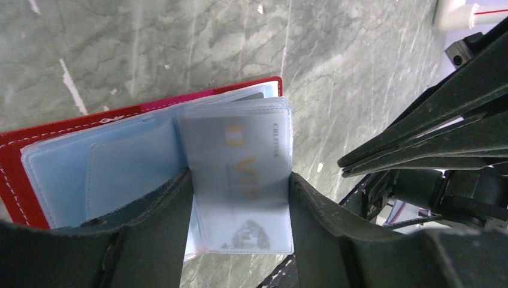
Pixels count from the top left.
### What distance lies between the red card holder @ (x=16, y=191) and the tips of the gripper? Round it. Tell me briefly.
Right now, the red card holder @ (x=16, y=191) is 10 centimeters from the gripper tips.

